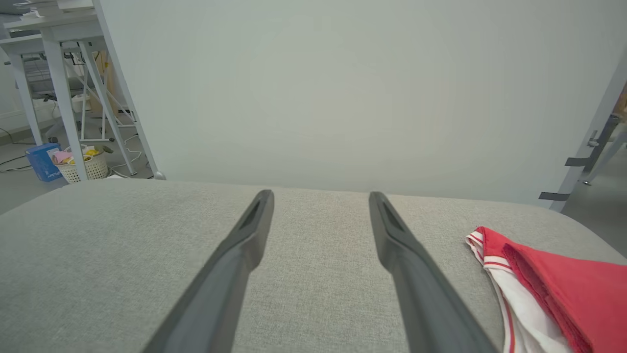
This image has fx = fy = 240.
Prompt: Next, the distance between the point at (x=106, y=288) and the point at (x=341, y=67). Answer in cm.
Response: about 55.2 cm

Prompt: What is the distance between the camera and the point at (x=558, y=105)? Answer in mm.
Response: about 465 mm

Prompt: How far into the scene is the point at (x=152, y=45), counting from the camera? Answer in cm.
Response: about 63.4 cm

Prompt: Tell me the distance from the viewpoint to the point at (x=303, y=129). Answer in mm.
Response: about 630 mm

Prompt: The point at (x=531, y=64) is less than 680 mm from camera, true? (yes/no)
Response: yes

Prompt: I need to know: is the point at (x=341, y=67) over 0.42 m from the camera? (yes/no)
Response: yes

